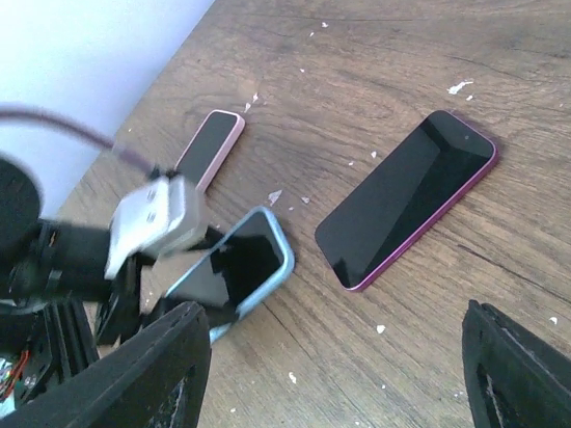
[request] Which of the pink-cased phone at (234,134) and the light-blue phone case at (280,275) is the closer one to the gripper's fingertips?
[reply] The light-blue phone case
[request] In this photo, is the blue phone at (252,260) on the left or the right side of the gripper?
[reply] Left
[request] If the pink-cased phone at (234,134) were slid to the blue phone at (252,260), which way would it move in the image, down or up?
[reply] Down
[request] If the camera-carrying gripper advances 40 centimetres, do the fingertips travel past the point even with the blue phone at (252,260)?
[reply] Yes
